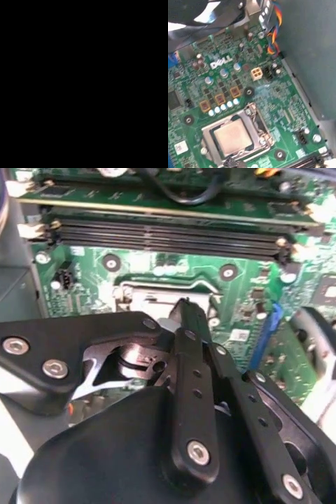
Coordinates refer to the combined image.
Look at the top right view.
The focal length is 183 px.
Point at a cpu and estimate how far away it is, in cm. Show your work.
Location: (233, 137)
Endpoints: (219, 143), (246, 130)
Size in the image = sqrt((246 - 219)^2 + (143 - 130)^2) = 30 px
Real size ≈ 3.3 cm
Distance from the camera = focal length * real size / size in the image = 183 * 3.3 / 30 = 20.1 cm
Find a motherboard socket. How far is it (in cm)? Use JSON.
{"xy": [259, 122], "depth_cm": 20.2}
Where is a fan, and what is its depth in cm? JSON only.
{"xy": [185, 2], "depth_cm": 11.9}
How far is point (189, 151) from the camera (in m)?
0.203
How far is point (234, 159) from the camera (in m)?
0.194
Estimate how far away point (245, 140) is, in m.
0.195
